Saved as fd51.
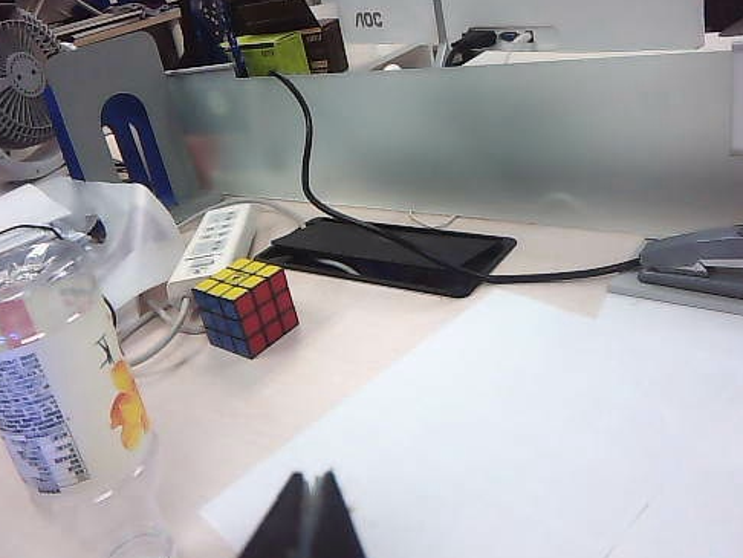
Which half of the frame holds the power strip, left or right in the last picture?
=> left
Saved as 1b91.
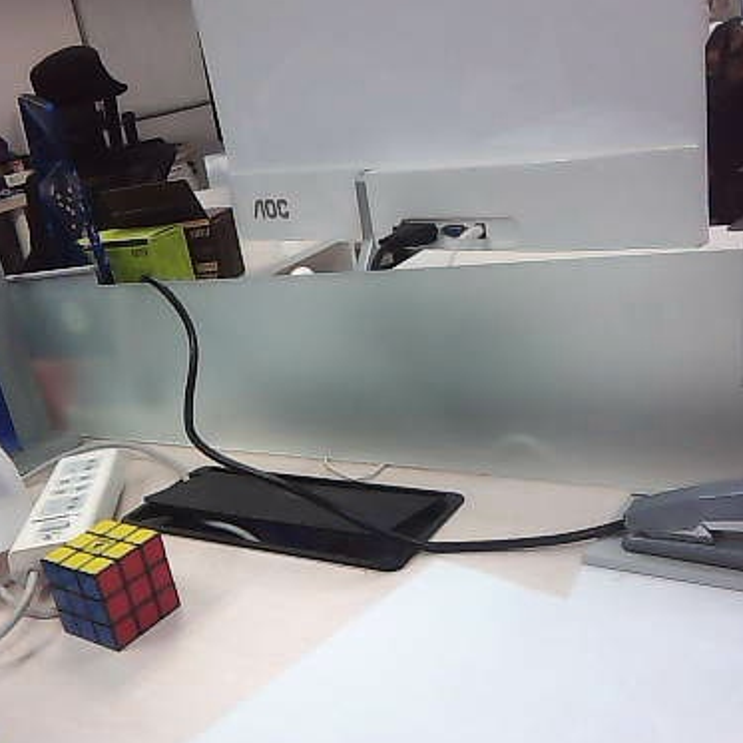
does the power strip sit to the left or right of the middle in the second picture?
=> left
